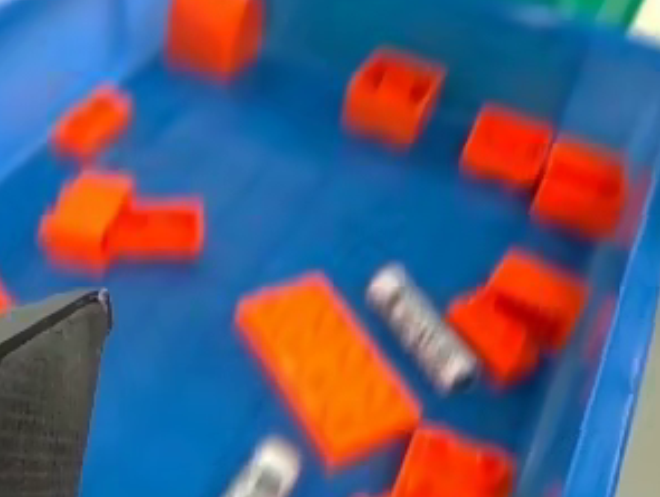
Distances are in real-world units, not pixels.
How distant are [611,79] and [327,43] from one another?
0.376ft

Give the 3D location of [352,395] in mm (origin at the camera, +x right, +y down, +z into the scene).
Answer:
(6, 42, 248)

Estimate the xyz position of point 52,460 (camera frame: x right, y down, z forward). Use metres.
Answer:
(-0.026, 0.020, 0.084)

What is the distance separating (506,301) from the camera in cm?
27.6

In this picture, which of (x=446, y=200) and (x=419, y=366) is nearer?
(x=419, y=366)

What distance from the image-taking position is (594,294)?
273 mm

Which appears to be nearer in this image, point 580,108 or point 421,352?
point 421,352

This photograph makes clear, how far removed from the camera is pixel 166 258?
0.287 m

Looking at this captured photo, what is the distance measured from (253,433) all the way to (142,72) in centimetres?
17.4

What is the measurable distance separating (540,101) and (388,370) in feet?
0.476

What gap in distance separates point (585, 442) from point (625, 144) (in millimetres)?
175

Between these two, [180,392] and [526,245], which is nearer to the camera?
[180,392]

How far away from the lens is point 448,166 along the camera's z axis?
337 mm

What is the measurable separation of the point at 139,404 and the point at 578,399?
119 millimetres

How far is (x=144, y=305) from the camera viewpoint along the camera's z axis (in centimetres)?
27.2

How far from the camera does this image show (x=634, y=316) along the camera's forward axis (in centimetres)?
22.0

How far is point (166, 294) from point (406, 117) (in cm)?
11.7

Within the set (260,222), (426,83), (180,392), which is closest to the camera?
(180,392)

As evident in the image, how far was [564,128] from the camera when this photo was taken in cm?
34.6

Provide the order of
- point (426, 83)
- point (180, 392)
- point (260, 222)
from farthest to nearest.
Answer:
point (426, 83) → point (260, 222) → point (180, 392)

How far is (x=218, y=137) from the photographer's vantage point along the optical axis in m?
0.334

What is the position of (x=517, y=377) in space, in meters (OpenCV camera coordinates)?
(0.057, 0.039, 0.265)

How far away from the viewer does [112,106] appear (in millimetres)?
326
